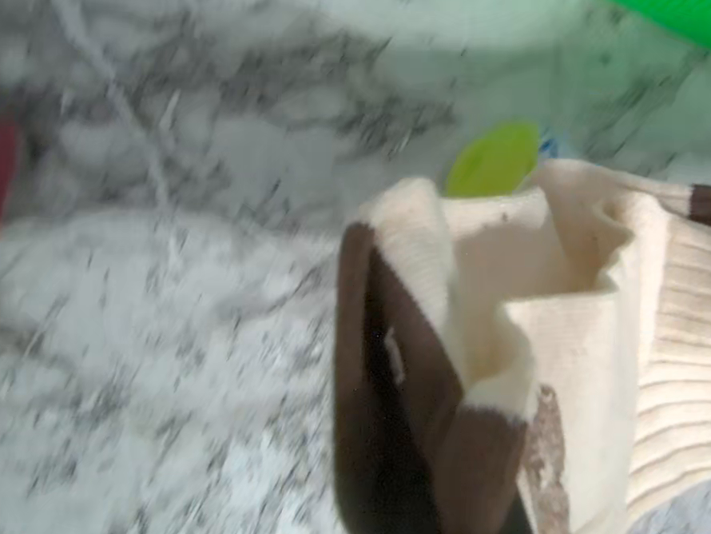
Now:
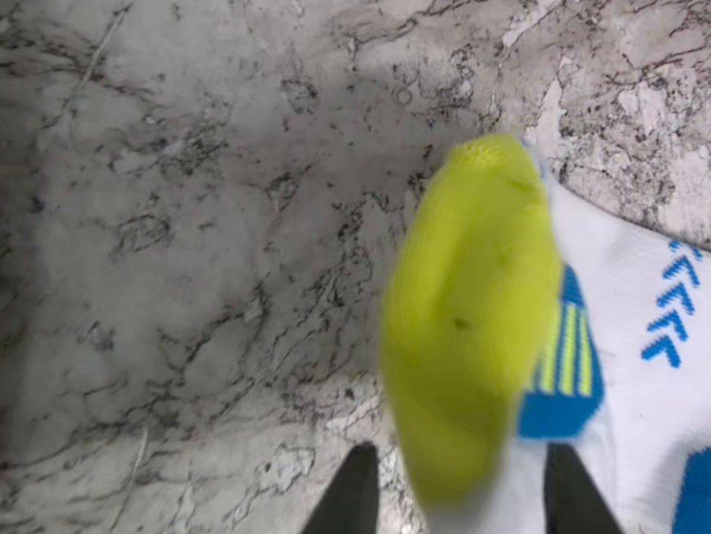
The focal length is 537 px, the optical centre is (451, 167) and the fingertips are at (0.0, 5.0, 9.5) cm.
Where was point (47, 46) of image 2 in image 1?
[1, 331]
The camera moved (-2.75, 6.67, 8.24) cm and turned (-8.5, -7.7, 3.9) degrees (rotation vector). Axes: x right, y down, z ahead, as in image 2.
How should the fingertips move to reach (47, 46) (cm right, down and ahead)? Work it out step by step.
In image 1: (1, 331)
Lens distortion: small, but non-square pixels can throw off triangulation
Depth ≈ 14.6 cm
Right of the camera ≈ -11.0 cm
Down from the camera ≈ -3.1 cm
Offset = (right, down, depth) - fingertips = (-11.0, -3.1, 14.6) - (0.0, 5.0, 9.5) = (-11.0, -8.1, 5.1) cm
Between the fingers? no
